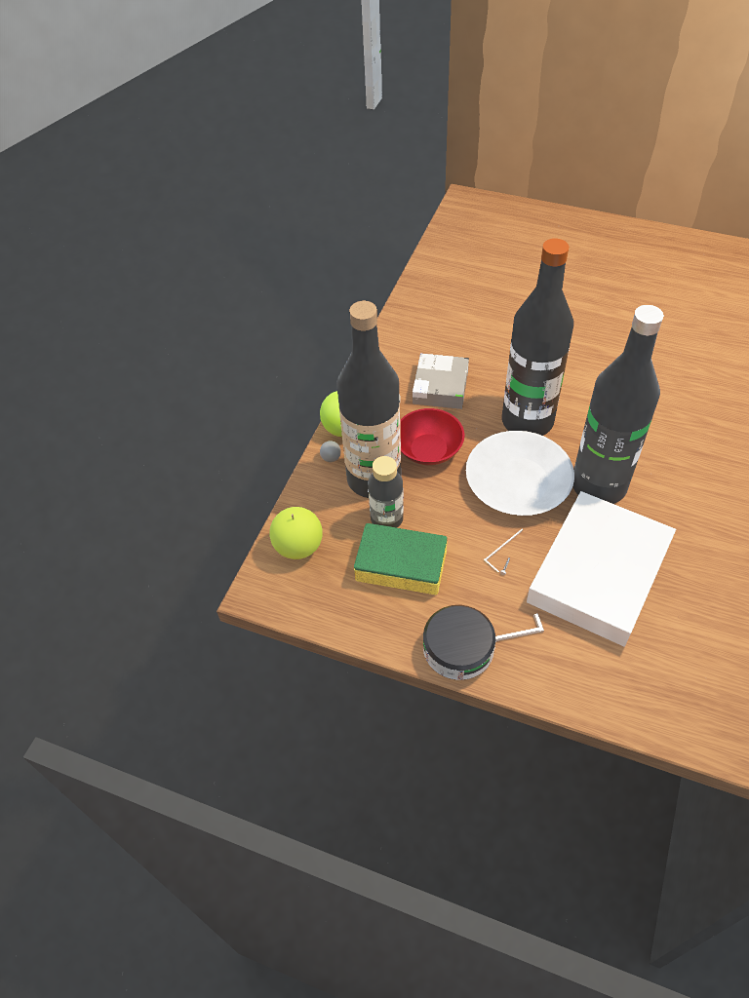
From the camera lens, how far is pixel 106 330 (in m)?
2.764

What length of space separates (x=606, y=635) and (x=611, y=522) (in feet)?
0.487

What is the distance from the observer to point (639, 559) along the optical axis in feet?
3.396

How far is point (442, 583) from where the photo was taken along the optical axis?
1068mm

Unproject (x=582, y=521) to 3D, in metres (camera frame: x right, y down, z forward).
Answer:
(0.265, 0.029, 1.071)

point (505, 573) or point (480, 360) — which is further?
point (480, 360)

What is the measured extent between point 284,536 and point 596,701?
0.421 meters

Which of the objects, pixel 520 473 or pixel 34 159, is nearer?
pixel 520 473

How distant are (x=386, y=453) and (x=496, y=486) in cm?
17.1

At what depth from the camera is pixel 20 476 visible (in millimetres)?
2416

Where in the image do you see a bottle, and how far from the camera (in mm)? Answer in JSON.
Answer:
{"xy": [539, 348], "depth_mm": 1063}

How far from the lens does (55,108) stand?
3.513 meters

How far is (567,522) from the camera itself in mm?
1071

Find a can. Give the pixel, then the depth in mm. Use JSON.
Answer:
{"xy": [458, 642], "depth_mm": 980}

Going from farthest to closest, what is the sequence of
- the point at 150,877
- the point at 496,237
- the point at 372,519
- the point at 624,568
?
the point at 150,877 → the point at 496,237 → the point at 372,519 → the point at 624,568

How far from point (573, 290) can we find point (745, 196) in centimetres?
32.6

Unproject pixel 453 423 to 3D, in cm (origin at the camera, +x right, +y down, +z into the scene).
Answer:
(11.2, -10.7, 119.1)

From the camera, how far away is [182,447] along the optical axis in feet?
8.053

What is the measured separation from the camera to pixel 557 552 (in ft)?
3.433
